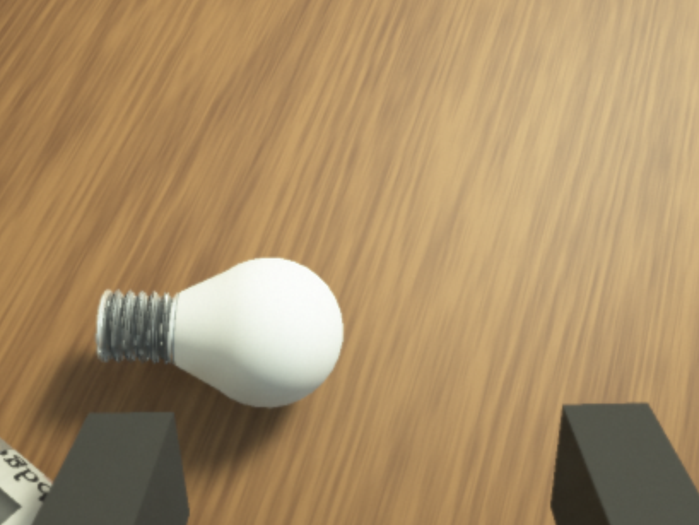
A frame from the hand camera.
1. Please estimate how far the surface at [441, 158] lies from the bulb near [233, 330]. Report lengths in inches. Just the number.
3.0
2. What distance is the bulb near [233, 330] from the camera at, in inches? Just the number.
5.1
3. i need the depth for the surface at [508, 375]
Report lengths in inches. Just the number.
6.4
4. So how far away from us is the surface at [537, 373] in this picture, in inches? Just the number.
6.4
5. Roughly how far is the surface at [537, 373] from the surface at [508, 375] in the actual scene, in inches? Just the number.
0.3
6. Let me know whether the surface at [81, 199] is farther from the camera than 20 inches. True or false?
false
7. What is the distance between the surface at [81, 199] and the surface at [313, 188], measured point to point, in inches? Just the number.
2.0
